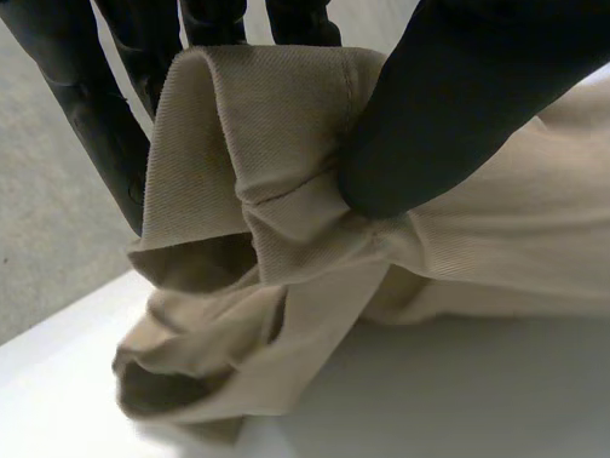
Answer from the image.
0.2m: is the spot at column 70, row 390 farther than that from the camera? Yes.
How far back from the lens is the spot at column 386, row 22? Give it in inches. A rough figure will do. 38in.
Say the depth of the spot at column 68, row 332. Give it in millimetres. 569mm.
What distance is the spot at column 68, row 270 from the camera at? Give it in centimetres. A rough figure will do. 67cm.
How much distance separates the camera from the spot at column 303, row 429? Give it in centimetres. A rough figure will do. 28cm.
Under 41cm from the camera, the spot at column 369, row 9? No.
